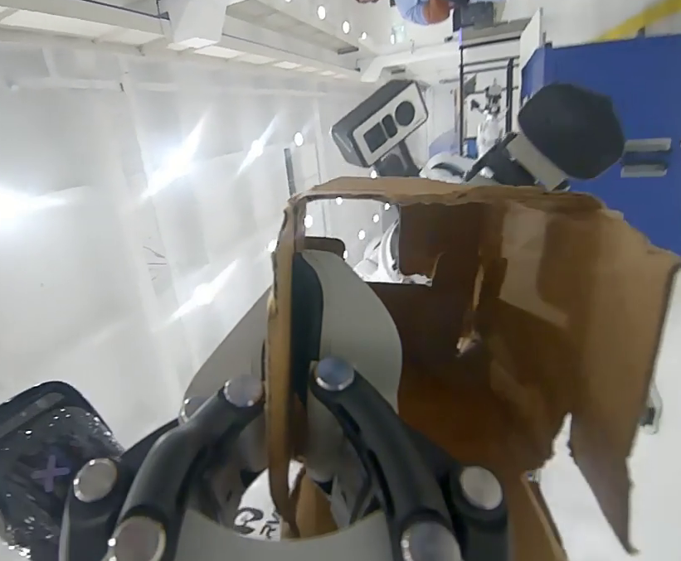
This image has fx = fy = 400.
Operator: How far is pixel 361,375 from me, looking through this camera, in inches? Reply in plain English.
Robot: Looking through the camera, pixel 361,375 is about 3.5 inches away.
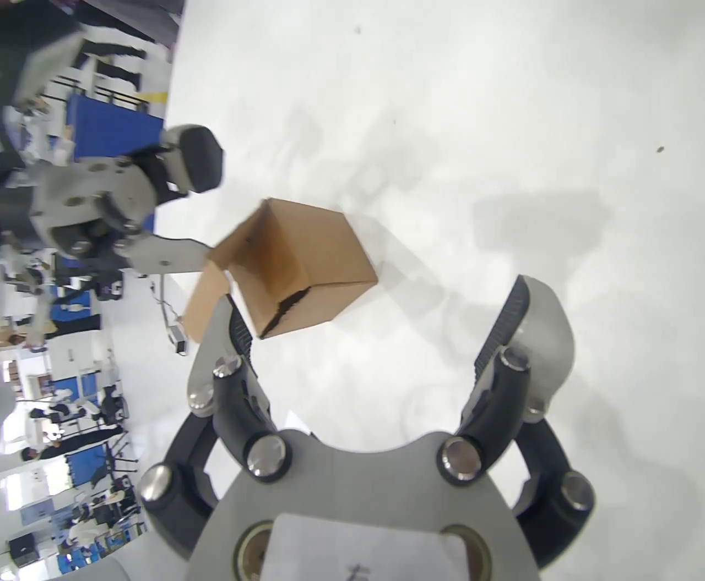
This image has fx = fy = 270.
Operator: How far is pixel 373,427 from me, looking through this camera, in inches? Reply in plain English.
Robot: Looking through the camera, pixel 373,427 is about 9.6 inches away.
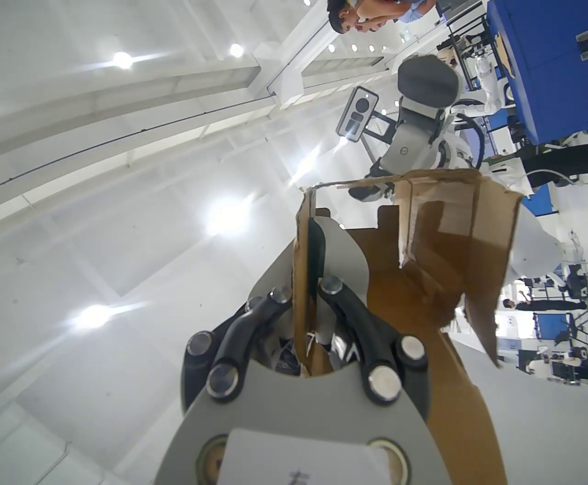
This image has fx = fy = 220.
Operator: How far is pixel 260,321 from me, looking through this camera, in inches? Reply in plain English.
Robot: Looking through the camera, pixel 260,321 is about 3.0 inches away.
